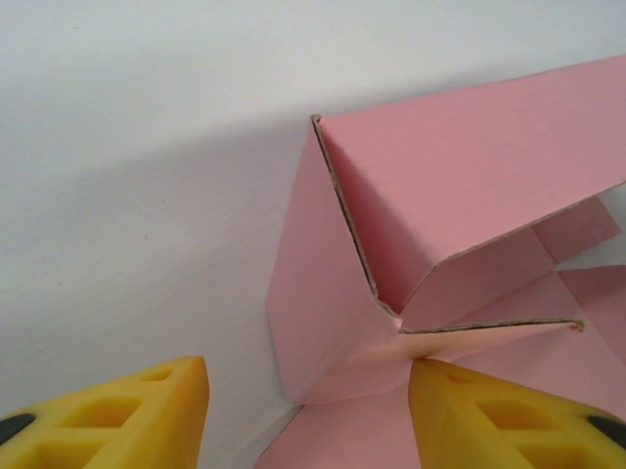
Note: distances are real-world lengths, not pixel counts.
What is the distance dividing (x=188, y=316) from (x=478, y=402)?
11.5 centimetres

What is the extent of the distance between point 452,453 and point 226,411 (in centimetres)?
9.6

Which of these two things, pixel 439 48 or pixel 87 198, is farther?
pixel 439 48

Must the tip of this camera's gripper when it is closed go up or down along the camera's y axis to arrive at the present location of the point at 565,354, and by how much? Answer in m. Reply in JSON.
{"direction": "down", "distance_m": 0.022}

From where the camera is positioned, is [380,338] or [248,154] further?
[248,154]

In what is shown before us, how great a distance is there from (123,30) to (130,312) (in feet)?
0.50

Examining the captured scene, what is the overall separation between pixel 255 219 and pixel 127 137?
71mm

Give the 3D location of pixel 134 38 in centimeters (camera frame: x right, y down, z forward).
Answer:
(-9.3, -10.4, 20.2)

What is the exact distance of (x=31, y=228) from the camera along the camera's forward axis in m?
0.15

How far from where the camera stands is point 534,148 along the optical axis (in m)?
0.08

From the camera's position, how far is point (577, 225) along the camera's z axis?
0.21 m

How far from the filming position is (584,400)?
0.570ft

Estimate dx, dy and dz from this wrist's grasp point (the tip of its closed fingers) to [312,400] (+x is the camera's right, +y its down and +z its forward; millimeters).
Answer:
(-1, 23, 41)

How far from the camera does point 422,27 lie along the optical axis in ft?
0.88

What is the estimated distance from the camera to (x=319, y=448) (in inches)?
5.60

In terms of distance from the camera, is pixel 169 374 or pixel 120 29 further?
pixel 120 29

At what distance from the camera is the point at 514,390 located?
73 millimetres

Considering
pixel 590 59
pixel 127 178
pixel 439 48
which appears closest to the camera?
pixel 127 178

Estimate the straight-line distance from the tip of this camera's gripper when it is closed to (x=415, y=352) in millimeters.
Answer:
24

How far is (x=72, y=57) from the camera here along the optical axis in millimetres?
188

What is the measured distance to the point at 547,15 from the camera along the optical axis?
0.32 m

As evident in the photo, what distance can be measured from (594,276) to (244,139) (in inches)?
7.65

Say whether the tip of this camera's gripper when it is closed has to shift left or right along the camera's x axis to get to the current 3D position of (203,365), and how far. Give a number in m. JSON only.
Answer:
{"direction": "left", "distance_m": 0.026}

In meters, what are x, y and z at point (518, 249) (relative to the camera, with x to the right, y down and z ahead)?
(0.108, 0.008, 0.197)

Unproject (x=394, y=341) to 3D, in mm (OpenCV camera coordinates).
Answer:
(15, 19, 70)

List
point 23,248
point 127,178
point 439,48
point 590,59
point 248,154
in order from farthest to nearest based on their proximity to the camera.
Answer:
1. point 590,59
2. point 439,48
3. point 248,154
4. point 127,178
5. point 23,248

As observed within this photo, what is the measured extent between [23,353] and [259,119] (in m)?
0.14
